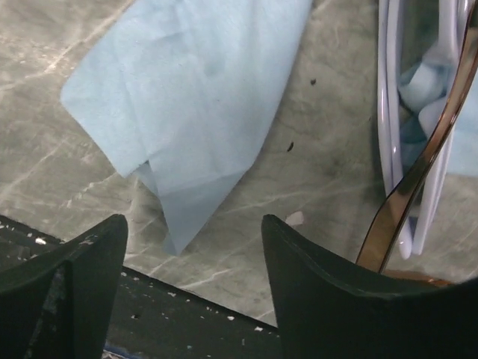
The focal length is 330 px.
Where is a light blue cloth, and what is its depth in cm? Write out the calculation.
Location: (173, 90)
Edges: (114, 26), (262, 145)
Apparent span = √((262 - 114)² + (145 - 26)²) = 190 px
Real span ≈ 8.1 cm
Depth = focal length · real span / apparent span = 330 · 8.1 / 190 = 14.1 cm
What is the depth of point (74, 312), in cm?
9.0
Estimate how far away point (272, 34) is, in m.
0.134
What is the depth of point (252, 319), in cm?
20.5
